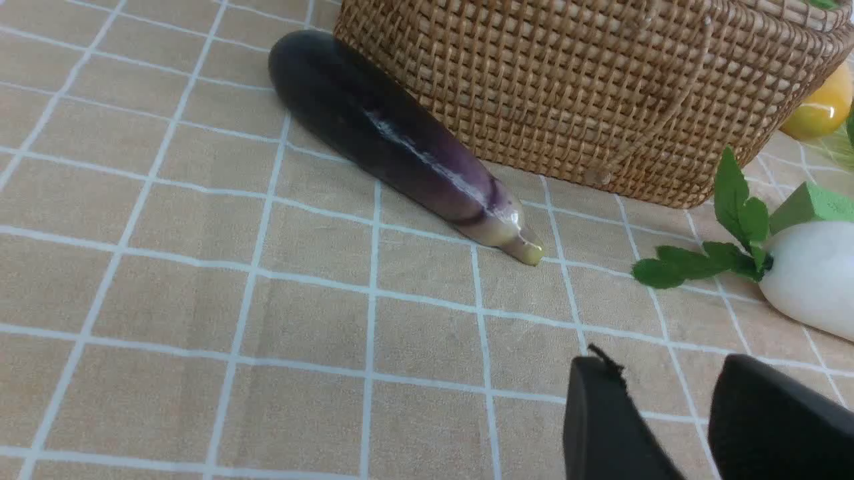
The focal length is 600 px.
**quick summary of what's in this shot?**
A dark purple eggplant lies beside a woven basket on a tan surface with a white grid, with a white vegetable with green leaves at the right and black gripper fingers at the bottom.

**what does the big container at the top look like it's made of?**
Woven wicker or rattan

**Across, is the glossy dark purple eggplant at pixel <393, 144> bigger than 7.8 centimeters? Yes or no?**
No

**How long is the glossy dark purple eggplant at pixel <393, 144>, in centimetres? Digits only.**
15.7

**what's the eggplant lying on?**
A tan surface with white grid lines

